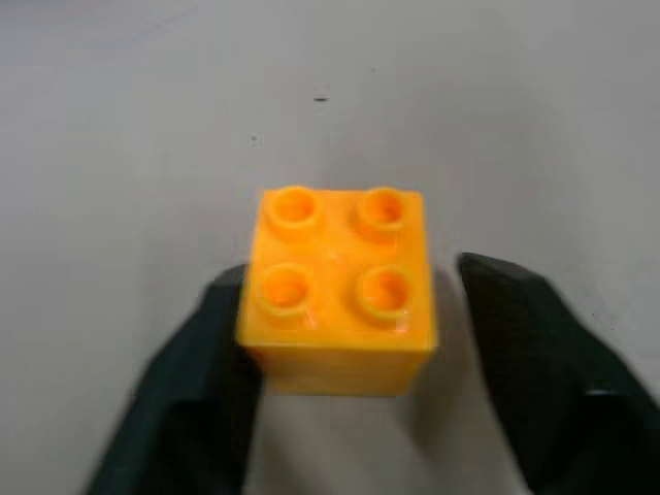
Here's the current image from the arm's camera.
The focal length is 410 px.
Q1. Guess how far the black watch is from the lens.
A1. No black watch in this image

